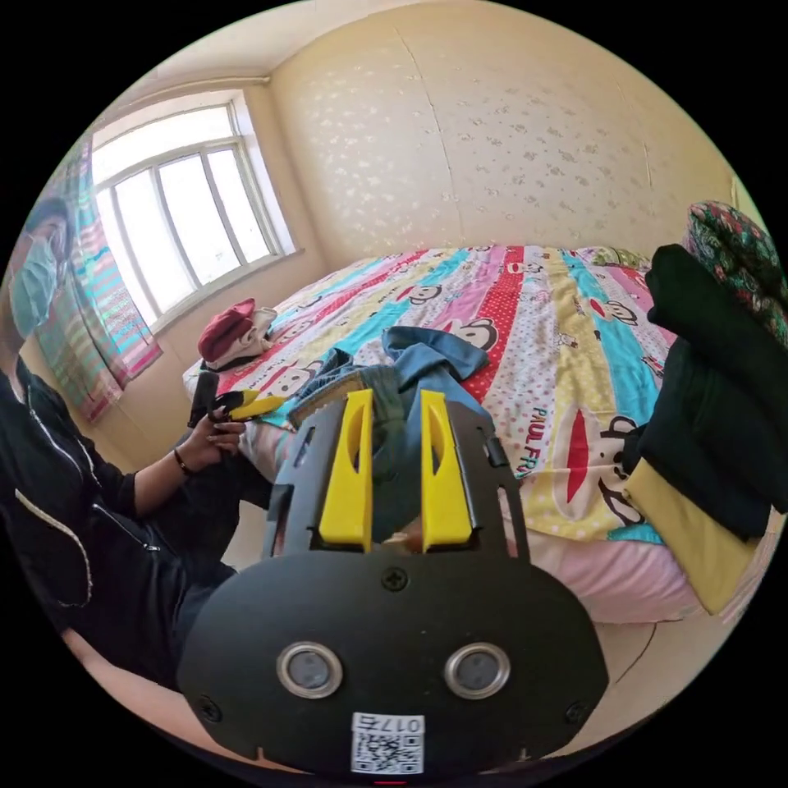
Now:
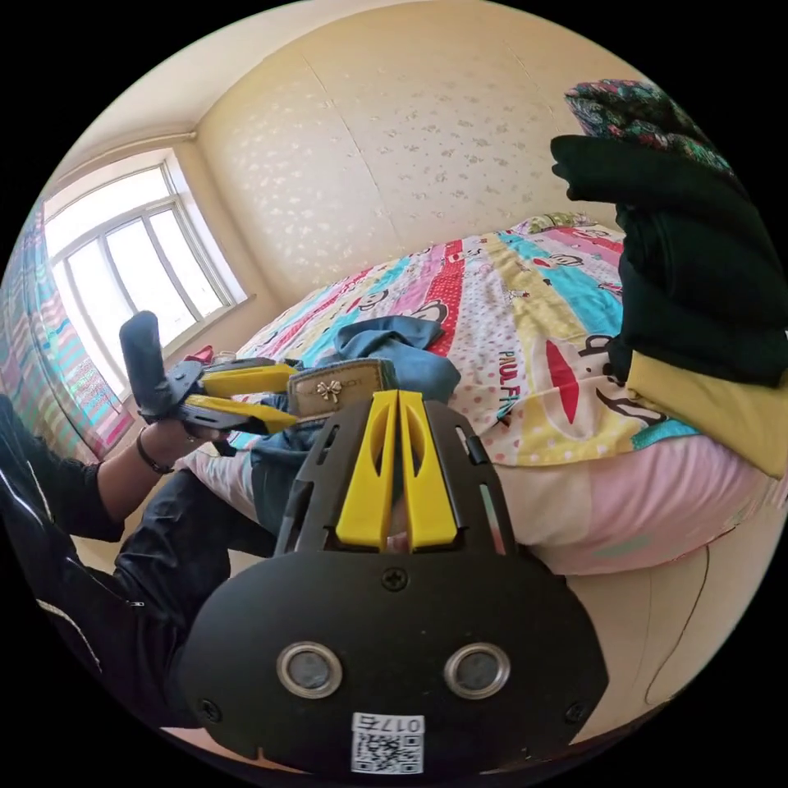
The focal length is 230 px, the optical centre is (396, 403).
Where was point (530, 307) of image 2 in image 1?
[574, 362]
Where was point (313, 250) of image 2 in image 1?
[371, 219]
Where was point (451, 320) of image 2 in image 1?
[497, 350]
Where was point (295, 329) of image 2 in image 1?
[341, 301]
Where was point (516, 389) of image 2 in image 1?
[537, 452]
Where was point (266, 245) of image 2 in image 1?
[325, 202]
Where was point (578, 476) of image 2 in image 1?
[556, 546]
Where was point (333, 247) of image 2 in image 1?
[393, 220]
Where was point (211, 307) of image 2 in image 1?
[258, 253]
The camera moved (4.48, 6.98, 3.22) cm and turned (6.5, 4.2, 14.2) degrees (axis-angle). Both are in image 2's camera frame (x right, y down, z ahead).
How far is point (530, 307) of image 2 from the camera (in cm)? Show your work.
In image 1: (574, 362)
Lens distortion: too large to triangulate
Estimated depth: about 39.5 cm
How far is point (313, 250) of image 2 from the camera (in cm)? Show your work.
In image 1: (371, 219)
Lens distortion: too large to triangulate
Estimated depth: about 169.9 cm
